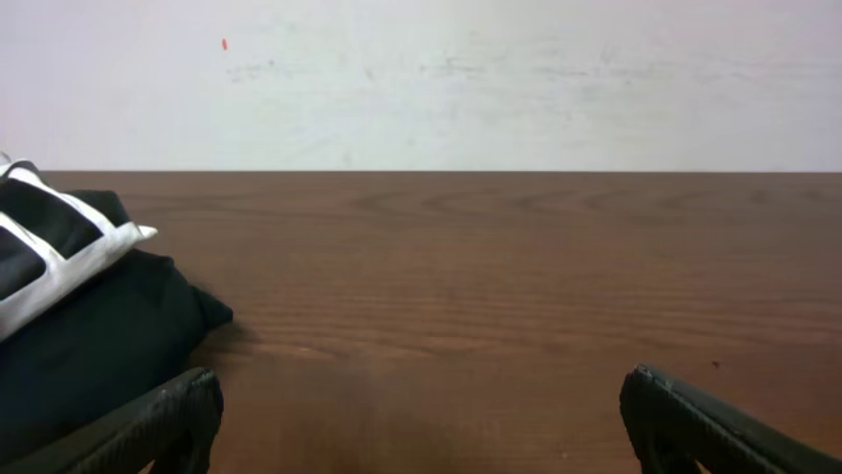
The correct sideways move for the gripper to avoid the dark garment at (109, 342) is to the right.
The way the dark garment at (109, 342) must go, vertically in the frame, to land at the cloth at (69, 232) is up.
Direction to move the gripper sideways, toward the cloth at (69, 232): left.
